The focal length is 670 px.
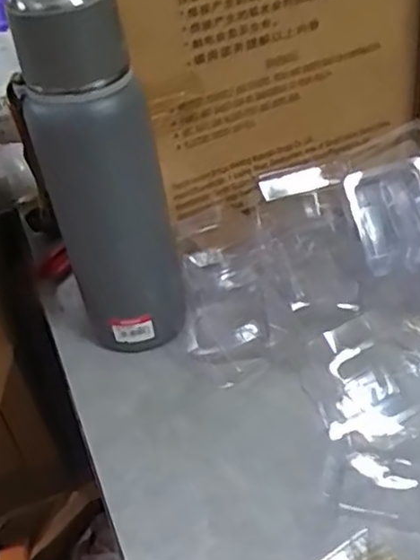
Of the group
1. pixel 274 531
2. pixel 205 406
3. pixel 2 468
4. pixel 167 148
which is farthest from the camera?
pixel 2 468

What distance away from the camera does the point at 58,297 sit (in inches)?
25.01

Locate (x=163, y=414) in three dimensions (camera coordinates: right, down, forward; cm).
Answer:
(-3.5, 10.3, 51.0)

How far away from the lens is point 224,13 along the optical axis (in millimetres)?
523

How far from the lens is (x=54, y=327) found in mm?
604

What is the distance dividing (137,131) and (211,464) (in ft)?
0.752

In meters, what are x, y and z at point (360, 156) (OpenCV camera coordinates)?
(0.145, -0.119, 0.648)

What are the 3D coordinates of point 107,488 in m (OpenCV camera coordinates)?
(-0.071, 0.143, 0.455)

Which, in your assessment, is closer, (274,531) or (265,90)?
(274,531)

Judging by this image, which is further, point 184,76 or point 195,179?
point 195,179

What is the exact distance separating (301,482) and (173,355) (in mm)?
169

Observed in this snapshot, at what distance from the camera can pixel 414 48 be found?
0.610 m

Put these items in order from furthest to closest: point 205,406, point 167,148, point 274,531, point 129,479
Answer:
point 167,148 → point 205,406 → point 129,479 → point 274,531

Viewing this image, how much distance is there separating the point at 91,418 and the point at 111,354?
0.068m

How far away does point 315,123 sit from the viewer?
24.11 inches

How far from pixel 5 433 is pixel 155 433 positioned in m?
0.340

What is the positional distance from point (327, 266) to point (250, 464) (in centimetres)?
24.5

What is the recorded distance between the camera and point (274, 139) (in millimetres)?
603

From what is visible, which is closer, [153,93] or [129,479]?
[129,479]

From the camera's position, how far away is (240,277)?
58.1 centimetres

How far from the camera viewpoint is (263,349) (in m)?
0.527

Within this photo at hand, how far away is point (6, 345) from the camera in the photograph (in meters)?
0.694

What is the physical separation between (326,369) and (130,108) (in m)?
0.235
